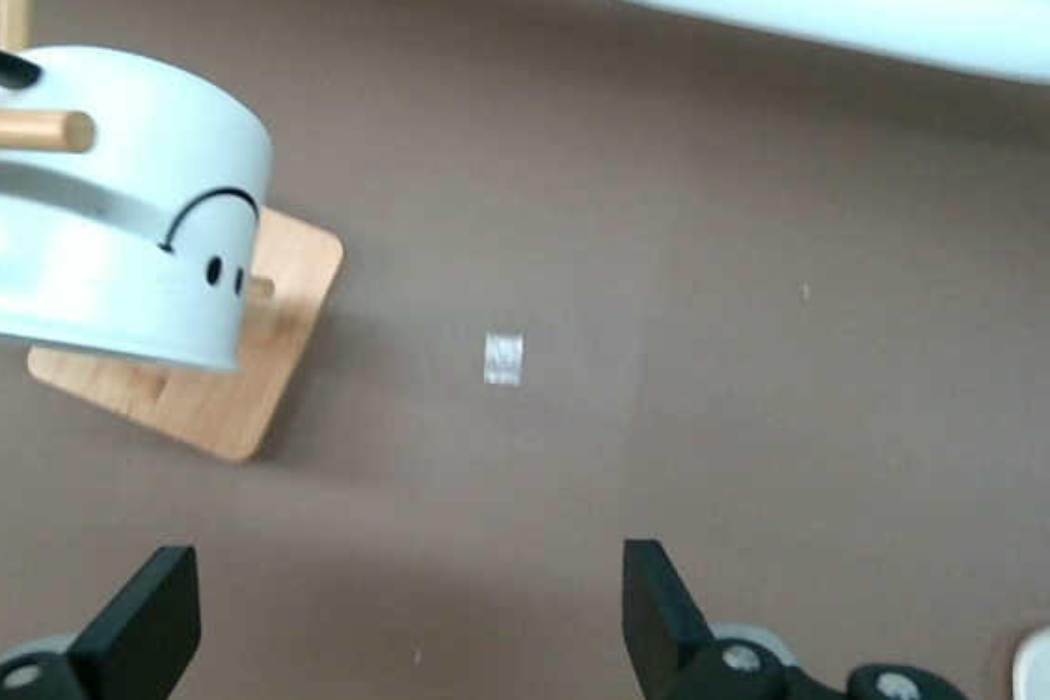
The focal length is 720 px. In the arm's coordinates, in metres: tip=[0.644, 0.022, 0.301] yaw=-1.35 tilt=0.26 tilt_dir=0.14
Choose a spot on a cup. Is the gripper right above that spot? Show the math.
Cup: at (112, 250)
Where the gripper would land: (436, 465)
Gap right in the picture ≈ -0.085 m
Gap up in the picture ≈ 0.079 m
Picture right, in the arm's axes = (cos(yaw), sin(yaw)) = (cos(-1.35), sin(-1.35)) = (0.219, -0.976)
Picture up, in the arm's axes = (-sin(yaw), cos(yaw)) = (0.976, 0.219)
Move = gap right × picture right + gap up × picture up = -0.085 × (0.219, -0.976) + 0.079 × (0.976, 0.219) = (0.058, 0.100) m
Goal = tip + move = (0.644, 0.022) + (0.058, 0.100) = (0.702, 0.122) m
Distance to move = √(0.058² + 0.100²) = 0.116 m
Lined up (within 0.02 m)? 0.116 ≥ 0.02, so no
